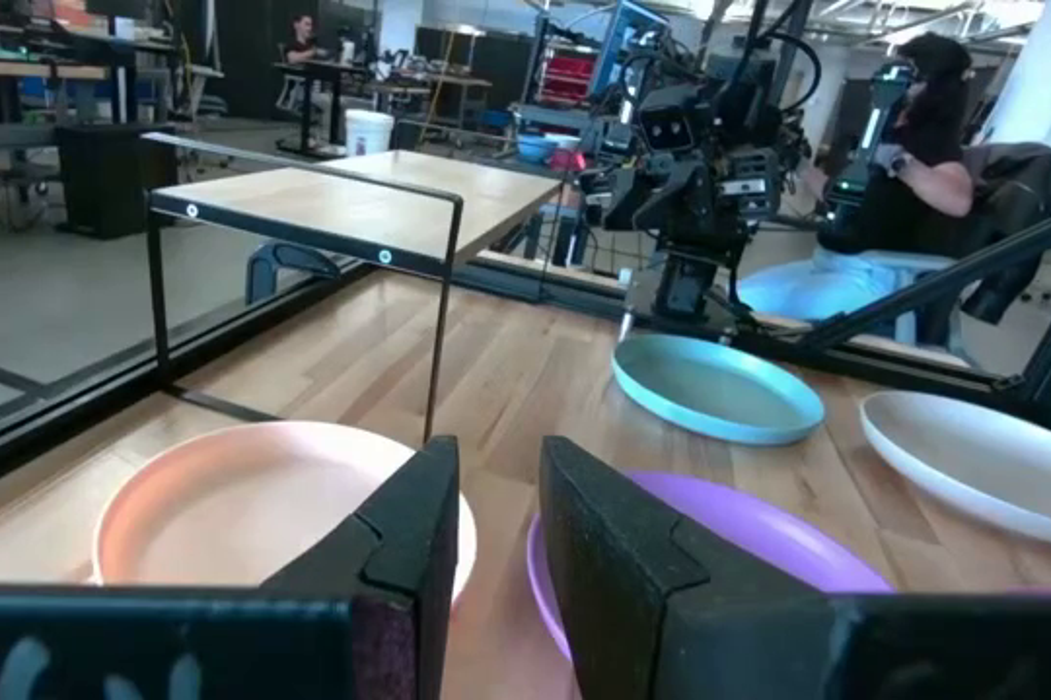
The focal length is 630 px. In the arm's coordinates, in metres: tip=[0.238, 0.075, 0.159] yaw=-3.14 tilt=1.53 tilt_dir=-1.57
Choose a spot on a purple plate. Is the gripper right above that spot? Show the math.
Purple plate: at (746, 522)
Going straight down, the gripper lands: below the picture
Gap right in the picture ≈ 0.193 m
Gap up in the picture ≈ 0.227 m
Picture right, in the arm's axes = (cos(yaw), sin(yaw)) = (cos(-3.14), sin(-3.14)) = (-1.000, -0.002)
Picture up, in the arm's axes = (-sin(yaw), cos(yaw)) = (0.002, -1.000)
Move = gap right × picture right + gap up × picture up = 0.193 × (-1.000, -0.002) + 0.227 × (0.002, -1.000) = (-0.193, -0.227) m
Goal = tip + move = (0.238, 0.075) + (-0.193, -0.227) = (0.045, -0.152) m
Length of the move = √((-0.193)² + (-0.227)²) = 0.298 m
Lined up (within 0.02 m)? 0.298 ≥ 0.02, so no
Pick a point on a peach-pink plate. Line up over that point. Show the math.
Peach-pink plate: at (240, 496)
Going straight down, the gripper lands: below the picture
Gap right in the picture ≈ -0.114 m
Gap up in the picture ≈ 0.215 m
Picture right, in the arm's axes = (cos(yaw), sin(yaw)) = (cos(-3.14), sin(-3.14)) = (-1.000, -0.002)
Picture up, in the arm's axes = (-sin(yaw), cos(yaw)) = (0.002, -1.000)
Move = gap right × picture right + gap up × picture up = -0.114 × (-1.000, -0.002) + 0.215 × (0.002, -1.000) = (0.114, -0.215) m
Goal = tip + move = (0.238, 0.075) + (0.114, -0.215) = (0.352, -0.140) m
Length of the move = √(0.114² + (-0.215)²) = 0.243 m
Lined up before the move (within 0.02 m)? 0.243 ≥ 0.02, so no
